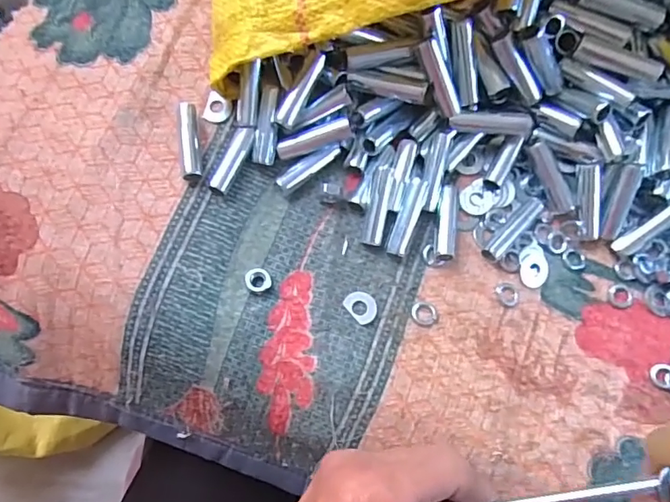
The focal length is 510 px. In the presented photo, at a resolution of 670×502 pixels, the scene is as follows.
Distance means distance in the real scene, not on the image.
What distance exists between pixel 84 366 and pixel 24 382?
0.116 ft

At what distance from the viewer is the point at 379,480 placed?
208mm

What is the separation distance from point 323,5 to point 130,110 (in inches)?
4.78

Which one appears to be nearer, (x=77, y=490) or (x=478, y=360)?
(x=478, y=360)

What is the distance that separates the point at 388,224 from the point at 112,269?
0.151 m

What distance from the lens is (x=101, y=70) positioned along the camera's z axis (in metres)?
0.289

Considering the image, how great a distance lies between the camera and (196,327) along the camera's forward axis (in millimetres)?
262

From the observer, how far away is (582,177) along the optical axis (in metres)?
0.296

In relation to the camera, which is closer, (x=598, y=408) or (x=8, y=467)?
(x=598, y=408)

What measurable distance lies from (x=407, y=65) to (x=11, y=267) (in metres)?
0.242

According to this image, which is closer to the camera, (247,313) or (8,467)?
(247,313)

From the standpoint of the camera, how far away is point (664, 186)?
0.296 metres

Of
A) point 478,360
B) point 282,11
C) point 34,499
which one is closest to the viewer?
point 282,11

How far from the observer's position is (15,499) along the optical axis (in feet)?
2.119

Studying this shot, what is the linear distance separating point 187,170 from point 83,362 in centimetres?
12.7

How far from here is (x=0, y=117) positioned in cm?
27.6

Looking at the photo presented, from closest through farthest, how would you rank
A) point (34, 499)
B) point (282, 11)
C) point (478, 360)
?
point (282, 11), point (478, 360), point (34, 499)

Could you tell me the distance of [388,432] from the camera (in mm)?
265

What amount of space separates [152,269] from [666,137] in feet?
0.930

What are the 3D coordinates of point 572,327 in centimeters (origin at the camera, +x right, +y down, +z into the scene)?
(13.2, 4.3, 29.3)

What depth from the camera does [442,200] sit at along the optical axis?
0.960ft

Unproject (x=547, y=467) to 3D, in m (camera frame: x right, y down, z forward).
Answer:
(0.108, 0.112, 0.264)

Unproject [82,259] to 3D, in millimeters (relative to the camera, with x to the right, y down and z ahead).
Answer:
(-134, 5, 260)
